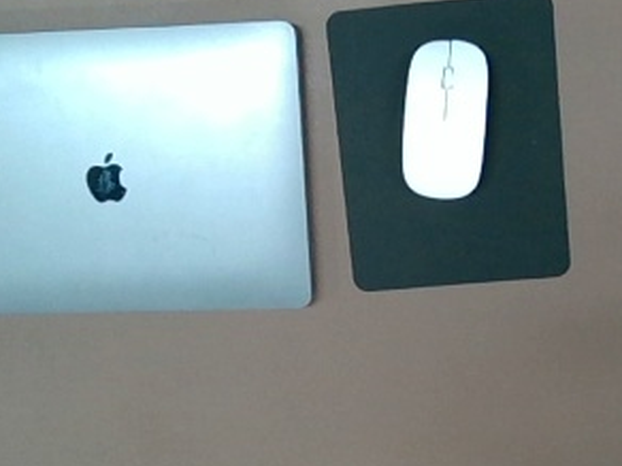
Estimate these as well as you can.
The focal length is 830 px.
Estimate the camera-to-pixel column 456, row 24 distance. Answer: The camera is 59.0 cm from pixel column 456, row 24.
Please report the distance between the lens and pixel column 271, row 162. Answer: Pixel column 271, row 162 sits about 62.6 cm away.
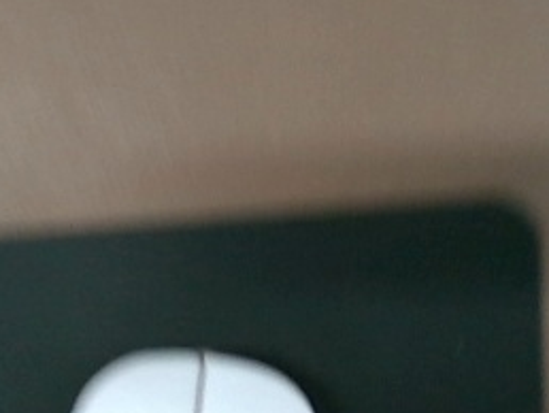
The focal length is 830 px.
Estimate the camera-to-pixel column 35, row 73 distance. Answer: The camera is 18.2 cm from pixel column 35, row 73.
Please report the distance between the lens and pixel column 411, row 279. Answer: Pixel column 411, row 279 sits about 18.3 cm away.
